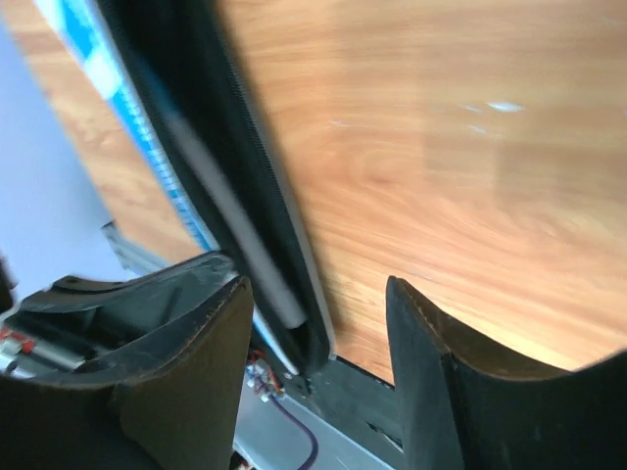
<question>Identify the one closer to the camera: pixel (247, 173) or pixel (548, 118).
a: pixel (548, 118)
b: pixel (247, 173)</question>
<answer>a</answer>
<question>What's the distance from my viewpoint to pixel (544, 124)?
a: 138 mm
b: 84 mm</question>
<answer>a</answer>
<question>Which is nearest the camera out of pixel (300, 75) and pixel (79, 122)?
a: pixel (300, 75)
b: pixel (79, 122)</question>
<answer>a</answer>
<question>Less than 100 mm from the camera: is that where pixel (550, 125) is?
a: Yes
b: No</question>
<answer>b</answer>
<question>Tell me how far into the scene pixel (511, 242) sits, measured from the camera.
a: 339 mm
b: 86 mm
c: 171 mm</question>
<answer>c</answer>
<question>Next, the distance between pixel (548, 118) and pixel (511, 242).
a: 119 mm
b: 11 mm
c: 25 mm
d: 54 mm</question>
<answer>d</answer>
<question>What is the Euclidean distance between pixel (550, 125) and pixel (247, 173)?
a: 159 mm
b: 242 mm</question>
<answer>a</answer>
